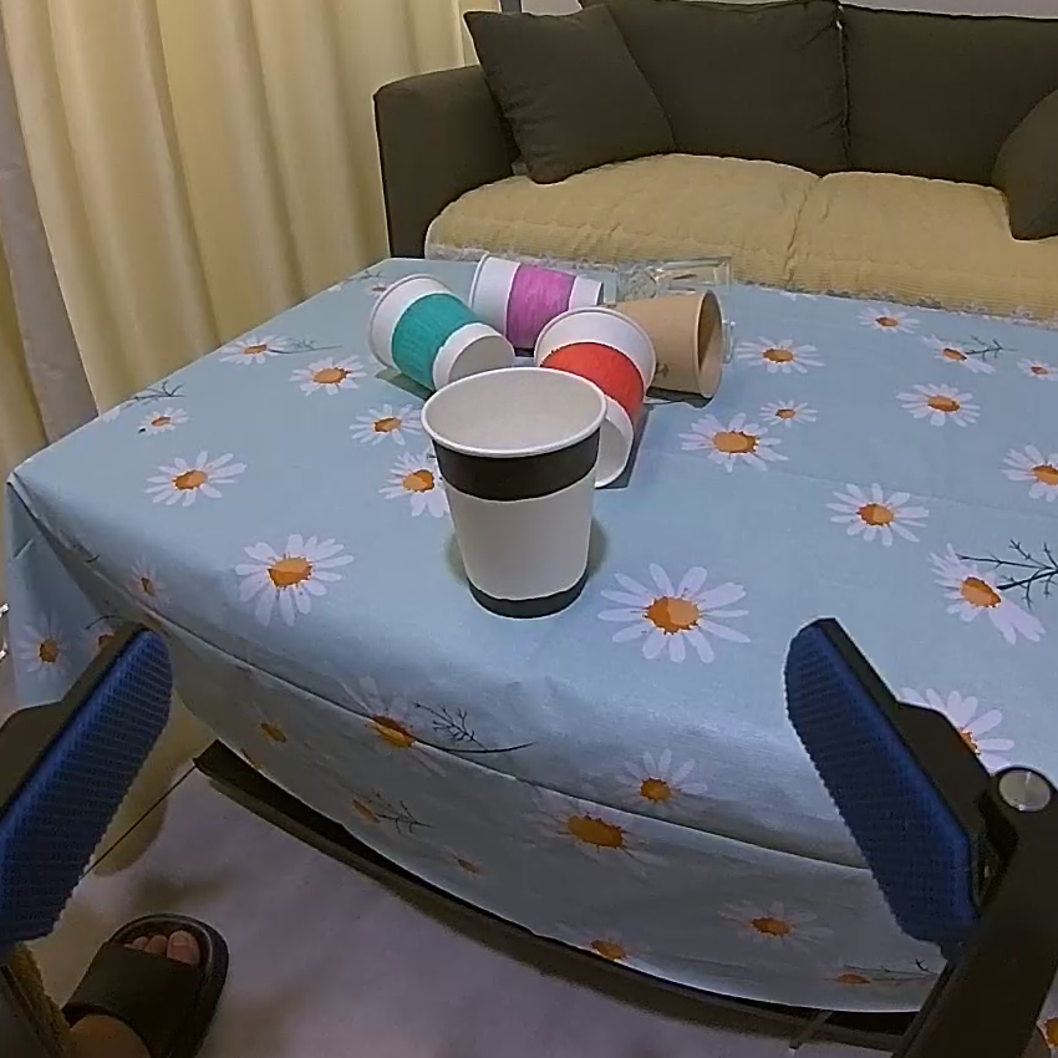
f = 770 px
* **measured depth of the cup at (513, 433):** 294 mm
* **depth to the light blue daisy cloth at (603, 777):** 279 mm
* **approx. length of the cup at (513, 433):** 107 mm
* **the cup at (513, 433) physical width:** 58 mm
